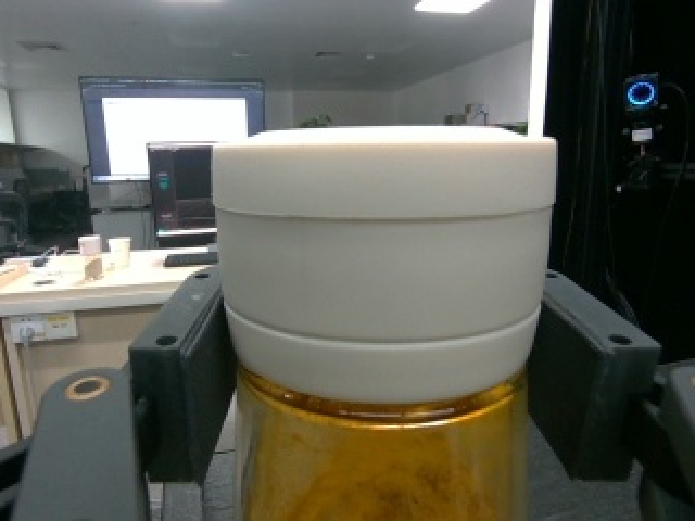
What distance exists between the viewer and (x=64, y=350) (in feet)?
4.60

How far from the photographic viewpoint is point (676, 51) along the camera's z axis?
970 mm

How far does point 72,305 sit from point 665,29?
1637 mm

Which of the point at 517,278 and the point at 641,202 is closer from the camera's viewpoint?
the point at 517,278

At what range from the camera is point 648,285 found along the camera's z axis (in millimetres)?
1093

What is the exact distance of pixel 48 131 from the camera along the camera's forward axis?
4.54 metres

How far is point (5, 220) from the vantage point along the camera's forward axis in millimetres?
2117

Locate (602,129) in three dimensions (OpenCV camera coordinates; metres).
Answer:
(0.560, -0.289, 1.048)

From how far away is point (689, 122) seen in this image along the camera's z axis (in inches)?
37.89

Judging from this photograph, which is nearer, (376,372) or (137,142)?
(376,372)

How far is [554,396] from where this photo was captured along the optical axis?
82mm

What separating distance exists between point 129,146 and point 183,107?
1.743 feet

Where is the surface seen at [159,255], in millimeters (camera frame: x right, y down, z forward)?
(-750, -21, 1859)

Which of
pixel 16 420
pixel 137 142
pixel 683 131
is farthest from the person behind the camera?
pixel 137 142

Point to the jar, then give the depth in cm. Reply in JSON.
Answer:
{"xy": [385, 285], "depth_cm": 6.2}

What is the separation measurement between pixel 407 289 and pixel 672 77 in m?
1.20

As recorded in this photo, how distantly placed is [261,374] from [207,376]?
0.036 feet

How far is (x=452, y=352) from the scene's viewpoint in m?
0.07
